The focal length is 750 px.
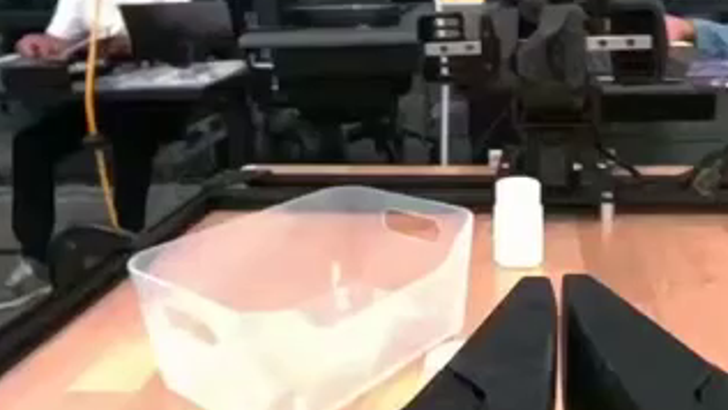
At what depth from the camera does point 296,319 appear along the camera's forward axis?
0.40 metres

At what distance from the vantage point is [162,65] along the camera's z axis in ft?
7.88

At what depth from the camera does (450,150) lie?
1.09 meters

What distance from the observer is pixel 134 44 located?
96.05 inches

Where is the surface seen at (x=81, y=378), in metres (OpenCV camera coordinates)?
(-0.178, 0.111, 0.513)

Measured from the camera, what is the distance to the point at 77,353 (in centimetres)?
54.8

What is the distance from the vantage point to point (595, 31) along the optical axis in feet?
1.79

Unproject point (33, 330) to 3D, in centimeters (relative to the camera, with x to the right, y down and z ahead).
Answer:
(-22.7, 8.7, 56.1)

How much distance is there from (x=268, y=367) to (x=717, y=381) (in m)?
0.36

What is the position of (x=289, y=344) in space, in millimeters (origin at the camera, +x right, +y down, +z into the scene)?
(-38, 73, 407)

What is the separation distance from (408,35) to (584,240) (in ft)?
1.80

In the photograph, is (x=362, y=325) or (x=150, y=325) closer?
(x=362, y=325)

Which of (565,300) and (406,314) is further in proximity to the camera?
(406,314)

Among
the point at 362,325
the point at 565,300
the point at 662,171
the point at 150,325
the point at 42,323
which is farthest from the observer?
the point at 662,171

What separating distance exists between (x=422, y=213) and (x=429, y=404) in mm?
485

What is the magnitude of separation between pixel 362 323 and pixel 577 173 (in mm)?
389

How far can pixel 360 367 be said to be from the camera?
454 mm

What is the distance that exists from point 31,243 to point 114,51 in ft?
2.79

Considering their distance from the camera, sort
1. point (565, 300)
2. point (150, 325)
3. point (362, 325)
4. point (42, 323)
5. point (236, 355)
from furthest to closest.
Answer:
point (42, 323), point (150, 325), point (362, 325), point (236, 355), point (565, 300)

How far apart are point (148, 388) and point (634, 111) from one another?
75.3 centimetres

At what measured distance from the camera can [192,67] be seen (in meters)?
2.34

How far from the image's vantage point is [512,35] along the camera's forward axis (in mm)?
557

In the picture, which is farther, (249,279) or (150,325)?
(249,279)
